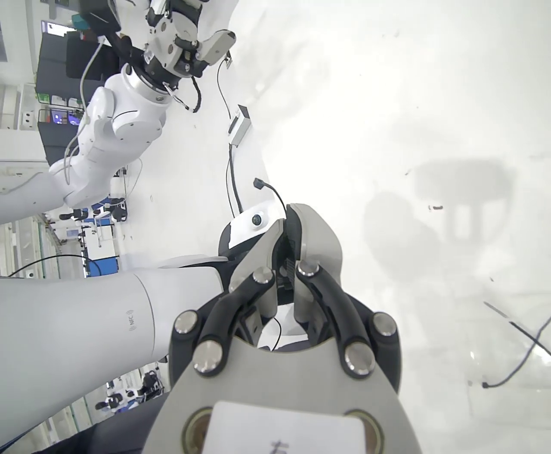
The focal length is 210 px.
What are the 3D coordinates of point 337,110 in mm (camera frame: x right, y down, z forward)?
(72, -131, 253)

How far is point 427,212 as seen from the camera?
0.642 feet

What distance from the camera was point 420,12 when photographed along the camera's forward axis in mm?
182

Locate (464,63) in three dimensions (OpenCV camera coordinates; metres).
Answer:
(0.162, -0.133, 0.165)

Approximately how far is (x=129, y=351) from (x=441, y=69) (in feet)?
2.060

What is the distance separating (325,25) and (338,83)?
87 mm

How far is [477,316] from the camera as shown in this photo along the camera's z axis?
172mm

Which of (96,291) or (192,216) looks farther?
(192,216)

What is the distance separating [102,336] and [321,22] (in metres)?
0.623

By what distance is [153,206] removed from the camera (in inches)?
112.93

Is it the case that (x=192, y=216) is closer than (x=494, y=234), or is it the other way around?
(x=494, y=234)

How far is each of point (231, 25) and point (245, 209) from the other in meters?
1.295

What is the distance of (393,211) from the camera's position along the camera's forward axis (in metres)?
0.218

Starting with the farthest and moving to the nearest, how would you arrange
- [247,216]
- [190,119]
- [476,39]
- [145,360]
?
[190,119], [247,216], [145,360], [476,39]

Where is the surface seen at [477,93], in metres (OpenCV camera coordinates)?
(0.169, -0.104, 0.162)

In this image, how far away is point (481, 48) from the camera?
0.509 ft

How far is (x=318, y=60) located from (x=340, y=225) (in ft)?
0.721

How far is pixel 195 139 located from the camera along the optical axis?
2104 millimetres

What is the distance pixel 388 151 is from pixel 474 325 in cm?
18.7

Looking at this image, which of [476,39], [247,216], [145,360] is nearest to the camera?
[476,39]

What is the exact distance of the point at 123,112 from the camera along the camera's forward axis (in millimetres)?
311

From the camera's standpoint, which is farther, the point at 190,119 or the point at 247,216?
the point at 190,119

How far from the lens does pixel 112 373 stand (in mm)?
353
